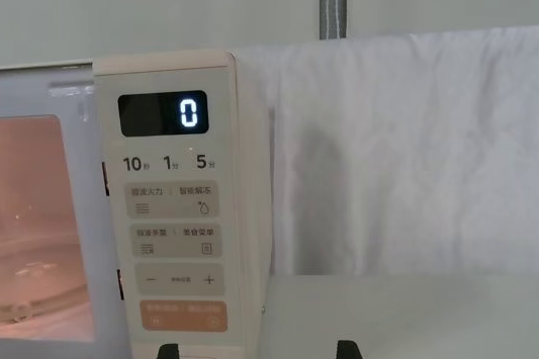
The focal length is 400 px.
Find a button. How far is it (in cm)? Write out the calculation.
Location: (157, 279)
Edges: (137, 279), (222, 279)
Size in pixels = 222 - 137 = 85 px
Real size: about 5.6 cm
Depth = focal length * real size / size in pixels = 400 * 5.6 / 85 = 26.4 cm
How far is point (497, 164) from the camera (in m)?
0.53
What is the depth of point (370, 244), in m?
0.58
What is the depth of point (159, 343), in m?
0.27
